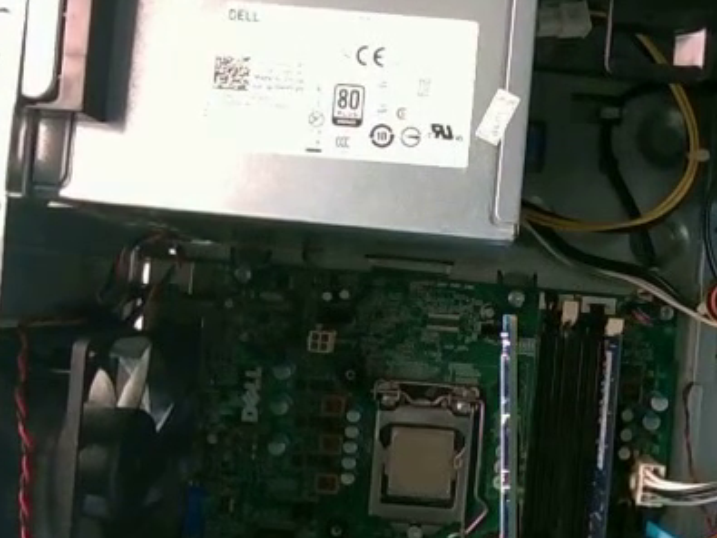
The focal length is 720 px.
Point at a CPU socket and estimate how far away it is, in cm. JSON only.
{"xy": [429, 424], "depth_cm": 34.0}
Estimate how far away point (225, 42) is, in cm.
20.4
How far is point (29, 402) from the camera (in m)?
0.199
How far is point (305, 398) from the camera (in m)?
0.343
